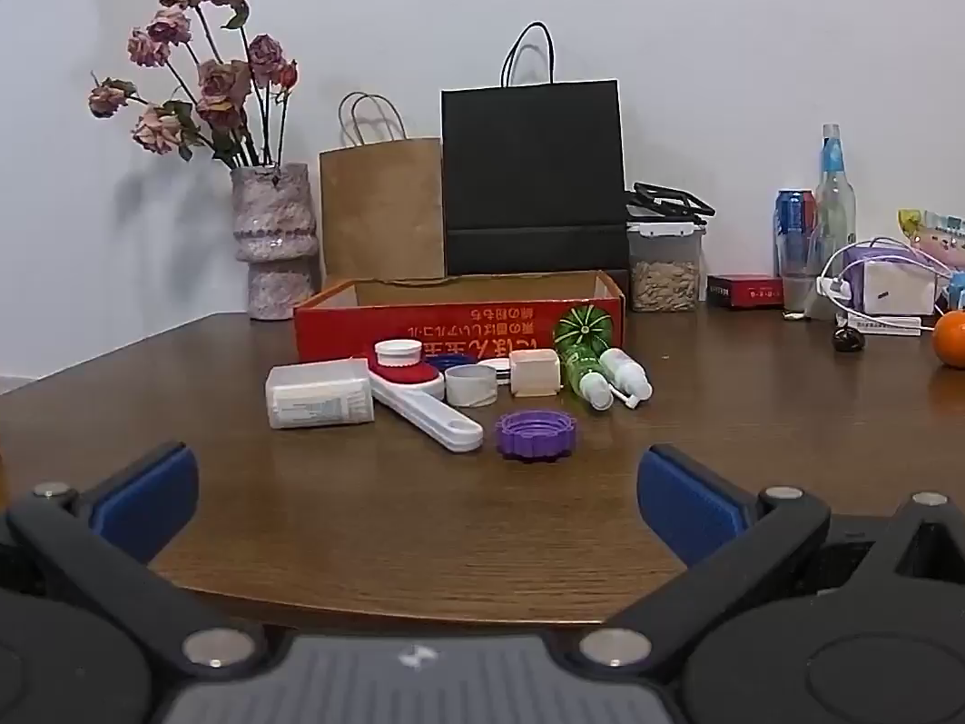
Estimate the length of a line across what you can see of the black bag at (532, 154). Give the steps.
Actual size ≈ 24.9 cm
Endpoints: (442, 157), (622, 153)
Size in the image = √((622 - 442)² + (157 - 153)²) = 180 px
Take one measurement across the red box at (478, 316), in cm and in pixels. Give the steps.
Actual size ≈ 32.0 cm
Endpoints: (294, 323), (623, 312)
Size in the image = √((623 - 294)² + (323 - 312)²) = 329 px
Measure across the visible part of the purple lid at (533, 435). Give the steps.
Actual size ≈ 5.3 cm
Endpoints: (495, 435), (575, 435)
Size in the image = 575 - 495 = 80 px
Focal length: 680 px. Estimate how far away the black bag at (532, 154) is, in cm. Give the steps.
Distance = focal length · actual size / size in the image = 680 · 24.9 / 180 = 94.1 cm
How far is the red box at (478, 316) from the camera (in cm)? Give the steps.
Distance = focal length · actual size / size in the image = 680 · 32.0 / 329 = 66.1 cm
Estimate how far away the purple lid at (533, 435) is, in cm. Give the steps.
Distance = focal length · actual size / size in the image = 680 · 5.3 / 80 = 45.0 cm
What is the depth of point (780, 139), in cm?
91.2
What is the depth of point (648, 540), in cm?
31.5
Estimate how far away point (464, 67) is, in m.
1.010
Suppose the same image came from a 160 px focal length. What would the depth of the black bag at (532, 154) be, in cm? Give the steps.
Distance = focal length · actual size / size in the image = 160 · 24.9 / 180 = 22.1 cm
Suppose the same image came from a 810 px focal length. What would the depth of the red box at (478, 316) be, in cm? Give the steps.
Distance = focal length · actual size / size in the image = 810 · 32.0 / 329 = 78.8 cm
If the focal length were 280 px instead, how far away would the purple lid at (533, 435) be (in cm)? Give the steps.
Distance = focal length · actual size / size in the image = 280 · 5.3 / 80 = 18.6 cm
